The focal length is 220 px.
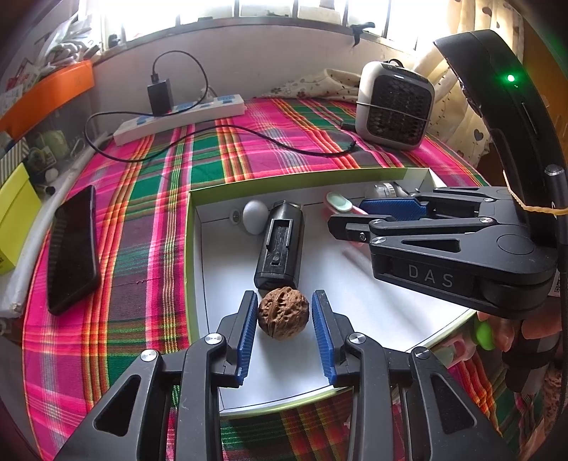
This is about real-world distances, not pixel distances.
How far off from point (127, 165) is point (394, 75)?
0.388 metres

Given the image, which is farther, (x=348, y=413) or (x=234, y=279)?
(x=234, y=279)

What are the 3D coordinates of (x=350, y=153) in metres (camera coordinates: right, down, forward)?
(0.086, -0.114, 0.258)

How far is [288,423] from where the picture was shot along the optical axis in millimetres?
90

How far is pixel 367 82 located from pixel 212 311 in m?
0.321

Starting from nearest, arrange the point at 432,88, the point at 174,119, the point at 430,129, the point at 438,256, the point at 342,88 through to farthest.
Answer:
the point at 438,256 → the point at 432,88 → the point at 174,119 → the point at 342,88 → the point at 430,129

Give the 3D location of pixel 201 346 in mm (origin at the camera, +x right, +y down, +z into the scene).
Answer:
(-31, 40, 72)

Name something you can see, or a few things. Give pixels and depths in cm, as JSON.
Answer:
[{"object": "brown wrinkled walnut", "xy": [283, 312], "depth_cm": 10.6}]

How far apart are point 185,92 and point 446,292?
56.9cm

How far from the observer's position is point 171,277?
142mm

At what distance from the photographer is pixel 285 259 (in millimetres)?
131

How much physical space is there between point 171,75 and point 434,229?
561 mm

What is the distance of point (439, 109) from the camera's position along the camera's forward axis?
20.38 inches

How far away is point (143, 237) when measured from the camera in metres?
0.163

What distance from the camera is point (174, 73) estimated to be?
13.50 inches

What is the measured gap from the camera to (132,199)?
0.193 m

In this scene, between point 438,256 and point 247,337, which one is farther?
point 247,337

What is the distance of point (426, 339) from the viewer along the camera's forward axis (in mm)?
117
